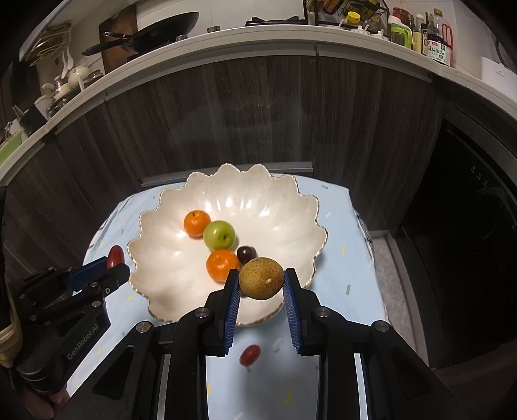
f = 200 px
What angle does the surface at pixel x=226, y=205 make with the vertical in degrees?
Roughly 51°.
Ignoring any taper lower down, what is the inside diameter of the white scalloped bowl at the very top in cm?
Roughly 27.5 centimeters.
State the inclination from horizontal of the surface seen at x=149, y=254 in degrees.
Roughly 57°.
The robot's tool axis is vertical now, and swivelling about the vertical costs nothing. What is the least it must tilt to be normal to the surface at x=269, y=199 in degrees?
Roughly 47°.
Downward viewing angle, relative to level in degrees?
Roughly 46°.
